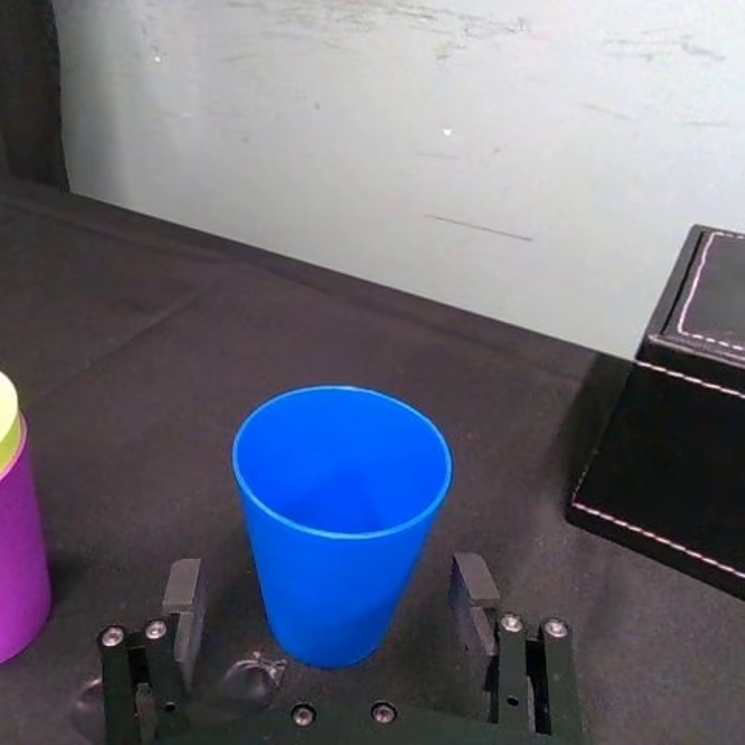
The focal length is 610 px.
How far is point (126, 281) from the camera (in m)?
0.433
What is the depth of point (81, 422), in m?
0.312
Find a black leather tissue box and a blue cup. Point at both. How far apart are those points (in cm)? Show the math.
Black leather tissue box: pixel (677, 481), depth ≈ 22.5 cm
Blue cup: pixel (342, 469), depth ≈ 21.9 cm
Gap in the image plane ≈ 12.6 cm
Depth gap = 22.5 - 21.9 = 0.6 cm
Total distance = √(gap in the image plane² + depth gap²) = √(12.6² + 0.6²) = 12.6 cm
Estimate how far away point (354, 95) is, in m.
0.647
